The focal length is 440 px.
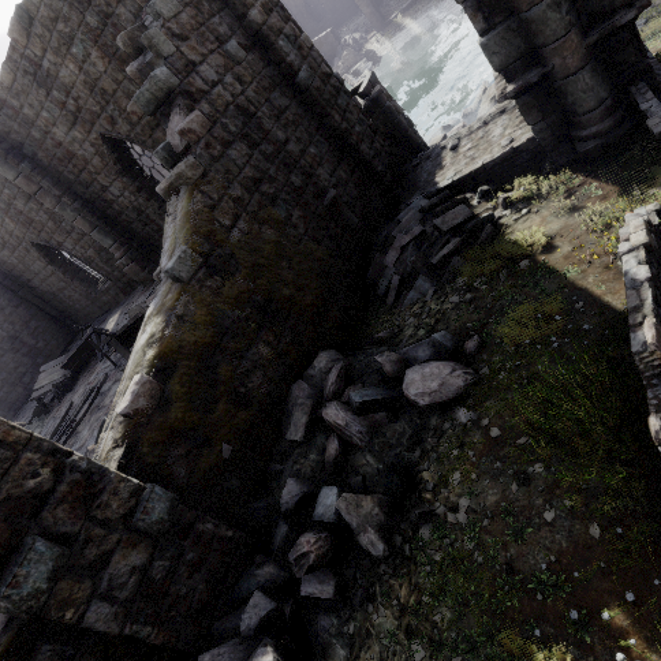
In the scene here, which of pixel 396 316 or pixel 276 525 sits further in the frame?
pixel 396 316

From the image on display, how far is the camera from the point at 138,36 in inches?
292

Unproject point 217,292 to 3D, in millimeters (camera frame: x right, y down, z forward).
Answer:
(-1770, -606, 6892)

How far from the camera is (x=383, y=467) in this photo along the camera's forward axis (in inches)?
223

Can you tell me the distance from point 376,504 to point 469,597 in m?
1.34

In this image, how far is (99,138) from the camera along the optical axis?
1248cm

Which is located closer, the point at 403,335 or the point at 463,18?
the point at 403,335

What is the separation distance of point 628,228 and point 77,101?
13.3m

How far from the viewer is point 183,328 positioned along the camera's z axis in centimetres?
630

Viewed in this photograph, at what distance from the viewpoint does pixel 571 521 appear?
3985 mm

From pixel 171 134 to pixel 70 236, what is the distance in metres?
12.2

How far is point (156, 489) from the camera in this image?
17.0 feet

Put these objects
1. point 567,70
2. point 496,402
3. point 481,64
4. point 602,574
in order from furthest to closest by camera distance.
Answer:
point 481,64 → point 567,70 → point 496,402 → point 602,574

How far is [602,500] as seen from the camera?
388cm

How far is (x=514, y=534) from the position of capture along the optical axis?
4.23 m

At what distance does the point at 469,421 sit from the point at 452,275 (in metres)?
3.15

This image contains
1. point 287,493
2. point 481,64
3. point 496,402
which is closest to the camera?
point 496,402

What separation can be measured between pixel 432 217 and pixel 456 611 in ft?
23.0

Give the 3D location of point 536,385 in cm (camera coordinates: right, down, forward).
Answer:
(244, 64, 518)

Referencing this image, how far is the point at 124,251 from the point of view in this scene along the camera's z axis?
15904 millimetres

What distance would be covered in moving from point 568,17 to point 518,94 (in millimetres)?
1302

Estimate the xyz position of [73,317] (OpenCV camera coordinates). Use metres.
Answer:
(-13.33, -0.72, 22.85)

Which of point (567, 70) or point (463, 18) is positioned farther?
point (463, 18)
